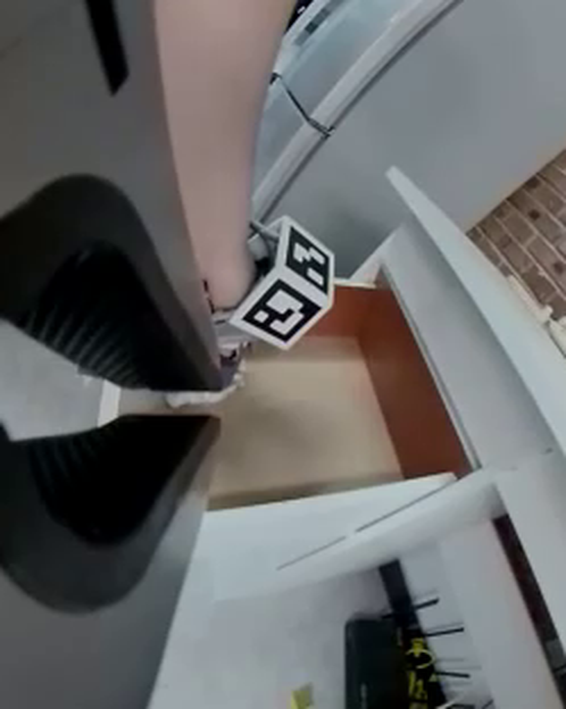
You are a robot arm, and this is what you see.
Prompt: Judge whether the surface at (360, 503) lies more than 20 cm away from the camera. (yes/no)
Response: Yes

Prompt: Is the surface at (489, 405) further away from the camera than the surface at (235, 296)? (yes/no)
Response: No

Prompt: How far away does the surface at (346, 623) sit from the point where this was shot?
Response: Somewhere near 69.9 cm.

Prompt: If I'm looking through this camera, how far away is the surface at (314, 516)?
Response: About 26.5 cm.

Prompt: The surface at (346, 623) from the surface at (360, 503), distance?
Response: Estimated: 70.4 cm.

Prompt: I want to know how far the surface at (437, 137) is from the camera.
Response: Looks like 65.9 cm.

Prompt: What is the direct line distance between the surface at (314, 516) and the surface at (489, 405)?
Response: roughly 17.5 cm

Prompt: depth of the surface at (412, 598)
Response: It's roughly 72.0 cm from the lens.

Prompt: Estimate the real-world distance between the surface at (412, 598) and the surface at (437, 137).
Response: roughly 114.3 cm

